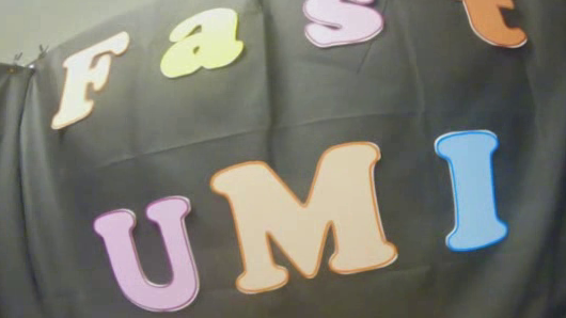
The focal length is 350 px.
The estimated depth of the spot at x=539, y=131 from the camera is 67.8 centimetres.
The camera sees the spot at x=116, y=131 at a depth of 80.8 centimetres.
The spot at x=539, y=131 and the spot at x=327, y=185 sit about 55.1 centimetres from each other.
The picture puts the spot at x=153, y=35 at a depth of 85.4 centimetres.
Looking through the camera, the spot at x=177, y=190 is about 76.1 centimetres away.
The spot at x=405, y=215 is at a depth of 68.5 centimetres.
